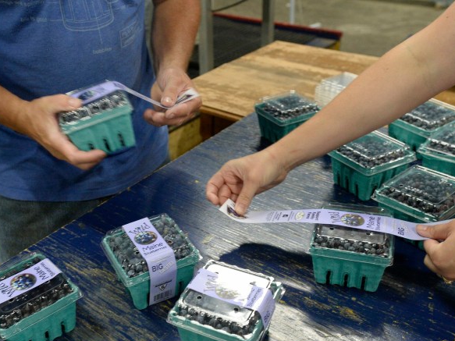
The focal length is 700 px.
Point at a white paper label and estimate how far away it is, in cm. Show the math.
Location: (235, 293)
Edges: (193, 277), (274, 307)
Apparent size = sqrt((274 - 193)^2 + (307 - 277)^2) = 86 px
Actual size ≈ 10.4 cm
Depth = focal length * actual size / apparent size = 700 * 10.4 / 86 = 84.7 cm
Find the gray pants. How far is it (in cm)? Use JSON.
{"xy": [30, 220], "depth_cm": 119.3}
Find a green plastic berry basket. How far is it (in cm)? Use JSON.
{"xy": [222, 312], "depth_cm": 83.3}
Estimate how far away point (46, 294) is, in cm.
87.3
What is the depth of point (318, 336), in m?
0.876
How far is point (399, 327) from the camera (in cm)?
88.0
